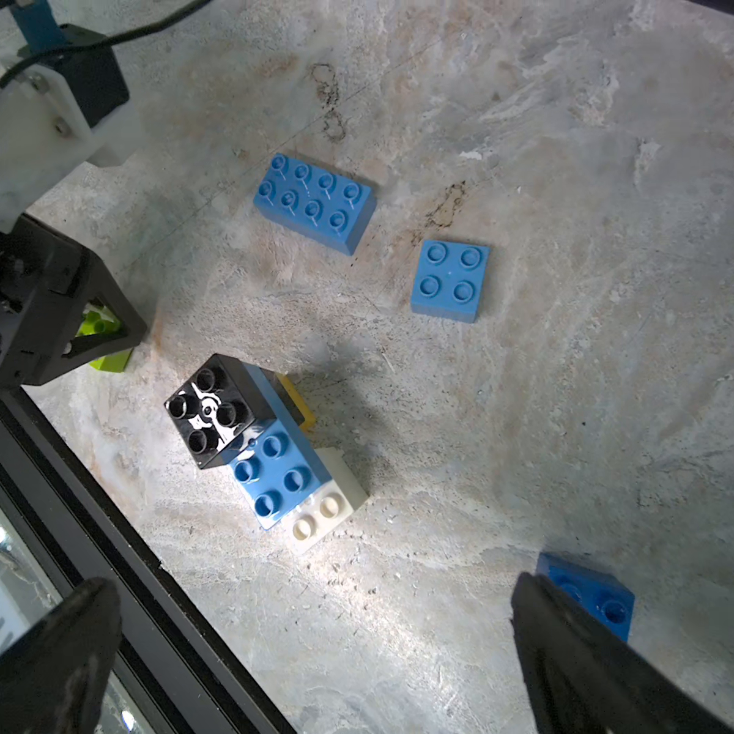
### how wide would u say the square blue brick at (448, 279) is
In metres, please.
0.03

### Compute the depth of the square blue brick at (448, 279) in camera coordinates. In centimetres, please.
20

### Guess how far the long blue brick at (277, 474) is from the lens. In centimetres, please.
17

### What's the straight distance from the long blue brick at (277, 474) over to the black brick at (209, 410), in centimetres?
4

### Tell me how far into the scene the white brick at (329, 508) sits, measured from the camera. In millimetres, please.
197

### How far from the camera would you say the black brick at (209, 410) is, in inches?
7

